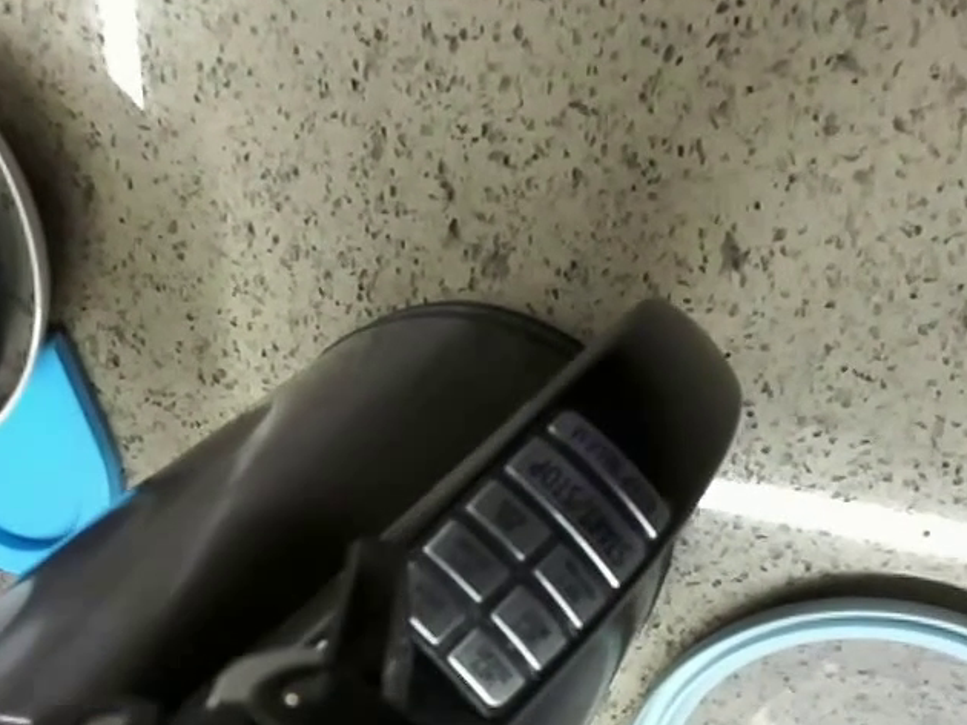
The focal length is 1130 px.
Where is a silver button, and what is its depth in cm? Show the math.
Pixel: (544, 473)
Opposite edges: (521, 446), (637, 567)
Apparent size = √((637 − 521)² + (567 − 446)²) = 168 px
Physical size ≈ 3.0 cm
Distance = focal length × physical size / apparent size = 1130 × 3.0 / 168 = 20.2 cm
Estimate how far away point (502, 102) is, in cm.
37.0
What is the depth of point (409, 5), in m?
0.367
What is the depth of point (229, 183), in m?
0.413
